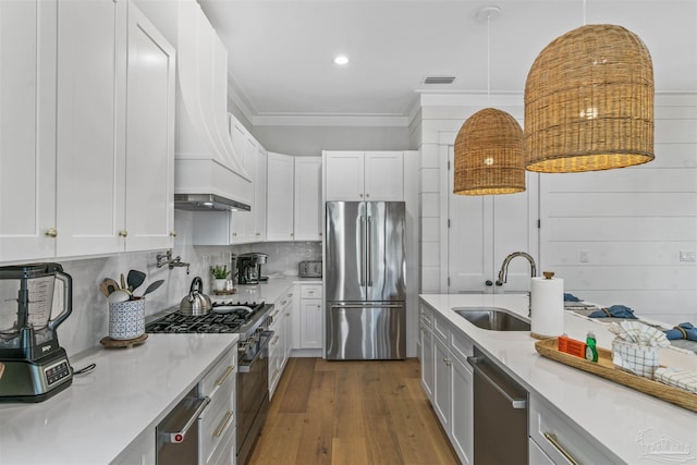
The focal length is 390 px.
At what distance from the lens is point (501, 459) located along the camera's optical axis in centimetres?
160

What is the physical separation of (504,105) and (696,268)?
277 cm

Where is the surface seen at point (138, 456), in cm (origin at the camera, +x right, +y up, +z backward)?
(-56, -60, -105)

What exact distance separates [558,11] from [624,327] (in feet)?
7.40

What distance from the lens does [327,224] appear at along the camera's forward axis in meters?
4.22

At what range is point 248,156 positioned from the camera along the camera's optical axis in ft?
12.1

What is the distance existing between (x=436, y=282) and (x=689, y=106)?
10.9 ft

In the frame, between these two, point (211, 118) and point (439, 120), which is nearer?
point (211, 118)

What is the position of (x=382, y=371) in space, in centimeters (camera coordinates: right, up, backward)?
(34, -140, -391)

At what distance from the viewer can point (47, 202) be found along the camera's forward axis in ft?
3.54

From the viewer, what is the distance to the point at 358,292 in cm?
420

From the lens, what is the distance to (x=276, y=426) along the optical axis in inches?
111

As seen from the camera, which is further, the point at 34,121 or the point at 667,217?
the point at 667,217

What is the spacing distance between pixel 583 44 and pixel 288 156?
3.63 meters

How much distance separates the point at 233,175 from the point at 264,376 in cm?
138

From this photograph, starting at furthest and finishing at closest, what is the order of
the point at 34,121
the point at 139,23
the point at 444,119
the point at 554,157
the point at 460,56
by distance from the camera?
the point at 444,119, the point at 460,56, the point at 139,23, the point at 554,157, the point at 34,121

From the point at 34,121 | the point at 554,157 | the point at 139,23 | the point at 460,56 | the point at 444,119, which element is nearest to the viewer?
the point at 34,121

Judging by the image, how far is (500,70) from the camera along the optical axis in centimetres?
357

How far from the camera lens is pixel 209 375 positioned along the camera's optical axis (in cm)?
161

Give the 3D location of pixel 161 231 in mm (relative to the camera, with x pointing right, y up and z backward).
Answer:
(-875, 5, -1825)

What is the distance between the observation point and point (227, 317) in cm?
241

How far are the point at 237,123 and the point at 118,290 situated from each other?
1.92 metres

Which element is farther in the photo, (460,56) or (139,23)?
(460,56)
